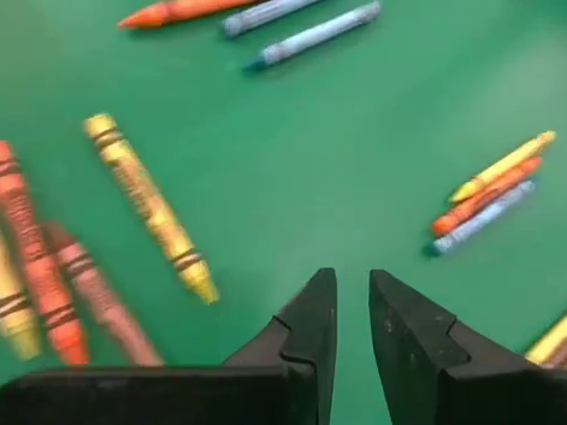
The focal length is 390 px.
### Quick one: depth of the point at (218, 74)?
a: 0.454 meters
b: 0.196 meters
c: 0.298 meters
b

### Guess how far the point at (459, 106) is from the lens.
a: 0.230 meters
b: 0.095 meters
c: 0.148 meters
a

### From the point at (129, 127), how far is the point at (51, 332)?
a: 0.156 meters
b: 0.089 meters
b

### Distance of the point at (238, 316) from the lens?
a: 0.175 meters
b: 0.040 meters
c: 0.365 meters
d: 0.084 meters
a

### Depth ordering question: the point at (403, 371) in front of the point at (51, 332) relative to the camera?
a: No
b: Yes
b

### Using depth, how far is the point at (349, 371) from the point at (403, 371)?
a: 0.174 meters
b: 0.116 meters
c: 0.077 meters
b

